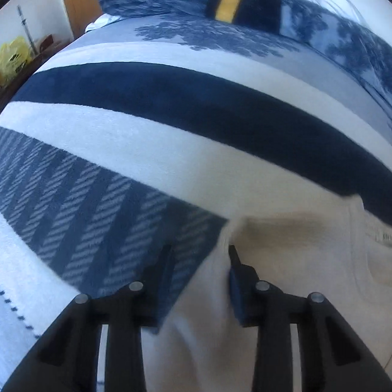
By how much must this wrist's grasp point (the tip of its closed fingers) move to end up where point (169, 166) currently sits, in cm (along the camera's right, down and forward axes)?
(-2.2, -6.2, 1.3)

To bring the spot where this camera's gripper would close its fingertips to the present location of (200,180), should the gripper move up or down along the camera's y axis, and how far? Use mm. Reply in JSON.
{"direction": "up", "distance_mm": 51}

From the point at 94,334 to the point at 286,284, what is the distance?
0.120m

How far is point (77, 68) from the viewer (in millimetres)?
209

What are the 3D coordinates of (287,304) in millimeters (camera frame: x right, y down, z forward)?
(41, 48, 65)

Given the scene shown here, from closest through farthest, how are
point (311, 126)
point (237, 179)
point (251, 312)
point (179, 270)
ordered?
point (251, 312) → point (179, 270) → point (237, 179) → point (311, 126)

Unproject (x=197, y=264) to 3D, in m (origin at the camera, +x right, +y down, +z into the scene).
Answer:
(0.001, 0.045, 0.116)

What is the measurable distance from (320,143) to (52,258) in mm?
279

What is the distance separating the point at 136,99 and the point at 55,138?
100 mm

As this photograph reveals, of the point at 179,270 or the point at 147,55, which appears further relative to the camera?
the point at 147,55

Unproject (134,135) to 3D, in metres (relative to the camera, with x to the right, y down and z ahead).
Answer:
(-0.055, -0.054, 0.153)

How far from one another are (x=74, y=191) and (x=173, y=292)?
0.371 feet

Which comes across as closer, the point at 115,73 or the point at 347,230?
the point at 347,230

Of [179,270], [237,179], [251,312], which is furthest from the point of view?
[237,179]

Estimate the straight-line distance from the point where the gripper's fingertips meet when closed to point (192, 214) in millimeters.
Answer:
27

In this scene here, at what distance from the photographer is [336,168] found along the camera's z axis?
15.2 cm

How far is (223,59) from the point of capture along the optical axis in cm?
20.8

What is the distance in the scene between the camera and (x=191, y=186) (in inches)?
5.39

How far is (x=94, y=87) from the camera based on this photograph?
7.16 inches

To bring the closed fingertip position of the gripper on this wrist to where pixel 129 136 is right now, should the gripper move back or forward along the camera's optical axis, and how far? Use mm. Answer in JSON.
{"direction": "forward", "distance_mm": 23}

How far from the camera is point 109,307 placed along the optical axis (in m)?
0.062

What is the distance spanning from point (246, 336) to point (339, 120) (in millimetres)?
272

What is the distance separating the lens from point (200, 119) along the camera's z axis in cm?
16.2

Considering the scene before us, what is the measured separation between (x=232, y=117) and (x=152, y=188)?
0.101 metres

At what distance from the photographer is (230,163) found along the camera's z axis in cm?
14.6

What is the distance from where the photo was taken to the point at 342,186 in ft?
0.475

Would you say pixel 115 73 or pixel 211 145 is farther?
pixel 115 73
